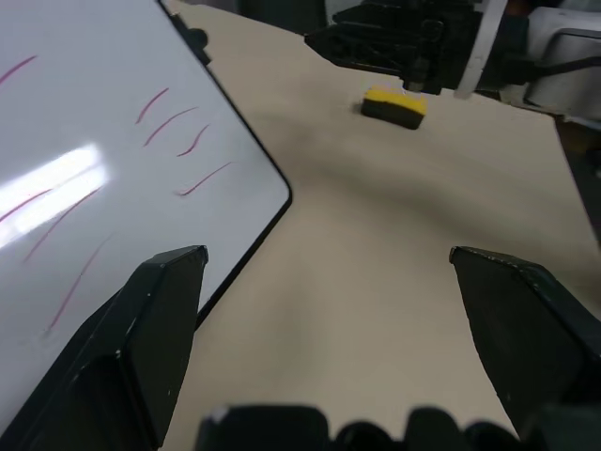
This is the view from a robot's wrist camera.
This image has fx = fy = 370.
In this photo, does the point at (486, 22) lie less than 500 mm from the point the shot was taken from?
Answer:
Yes.
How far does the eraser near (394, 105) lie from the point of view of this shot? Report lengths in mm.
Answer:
427 mm.
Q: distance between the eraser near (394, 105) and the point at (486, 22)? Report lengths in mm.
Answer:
211 mm.
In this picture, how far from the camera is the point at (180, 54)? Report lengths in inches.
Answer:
9.8 in.
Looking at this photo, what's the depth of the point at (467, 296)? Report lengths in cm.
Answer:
9.6 cm.
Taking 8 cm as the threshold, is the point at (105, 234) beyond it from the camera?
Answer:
Yes.
